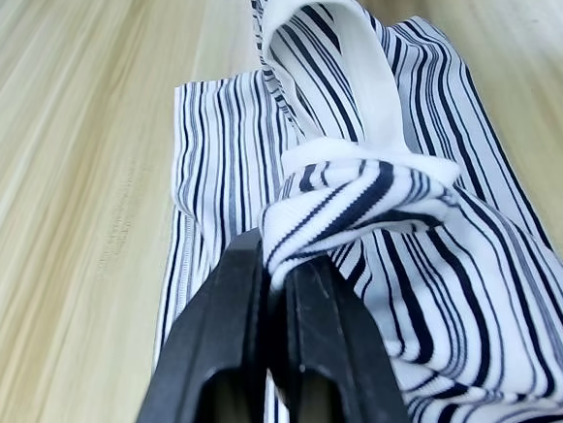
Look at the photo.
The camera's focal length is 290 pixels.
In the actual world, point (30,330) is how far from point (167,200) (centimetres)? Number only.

13.7

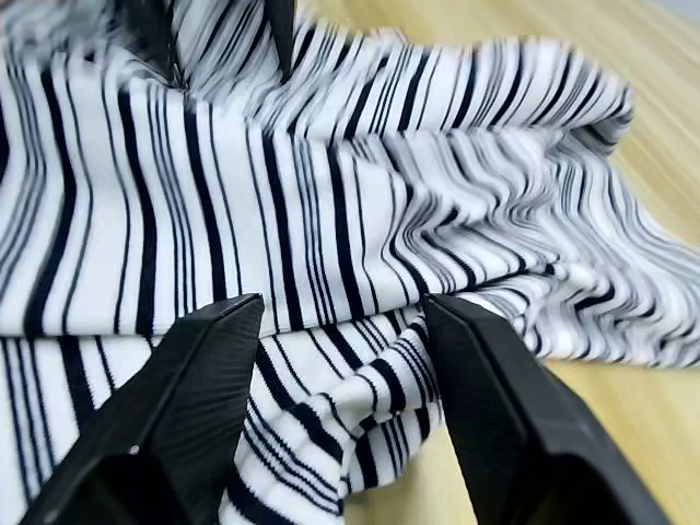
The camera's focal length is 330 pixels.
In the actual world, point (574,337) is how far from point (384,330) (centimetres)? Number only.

9.0

